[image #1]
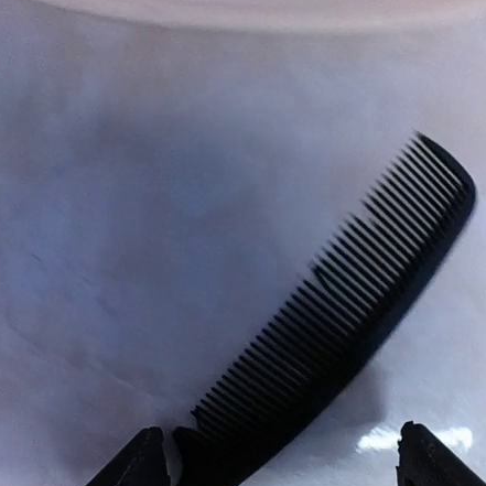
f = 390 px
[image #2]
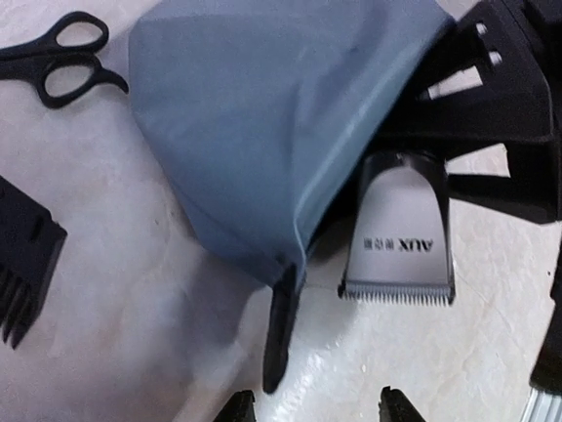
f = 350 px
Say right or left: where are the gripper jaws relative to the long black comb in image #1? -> Left.
